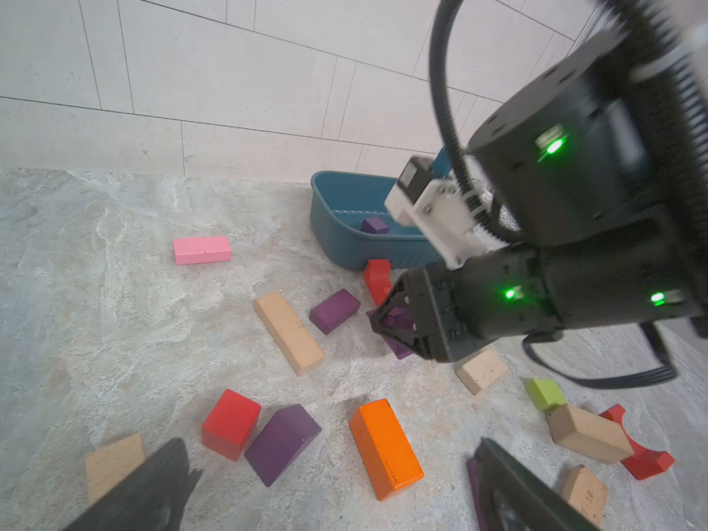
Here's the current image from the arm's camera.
If a sensor reports each object's distance from the lens in meters, which reading would be lower, the green block at <546, 395> or the purple brick at <290, 430>?
=> the purple brick
Suppose a laser rangefinder on the camera measures both. Which reflection returns sooner, the purple brick at <290, 430> or the green block at <546, 395>?
=> the purple brick
Turn this photo 90° to the right: does the green block at <546, 395> end up below or above the orange block at <393, 467>?
=> below
Starting at the green block at <546, 395> in the picture, which horizontal direction leads toward the purple brick at <290, 430>, left or right?
=> left
